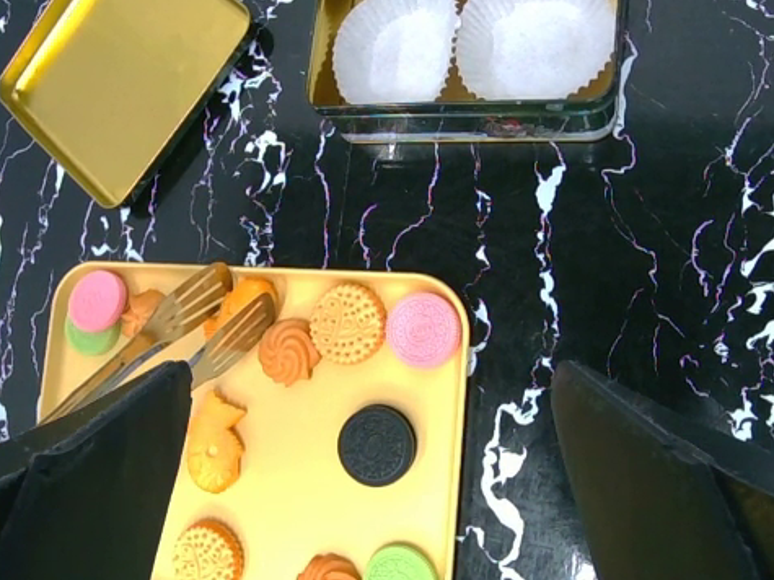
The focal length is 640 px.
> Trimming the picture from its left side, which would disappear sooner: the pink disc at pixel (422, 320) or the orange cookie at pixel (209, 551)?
the orange cookie
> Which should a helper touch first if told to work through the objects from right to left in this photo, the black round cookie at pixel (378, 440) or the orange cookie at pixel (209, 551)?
the black round cookie
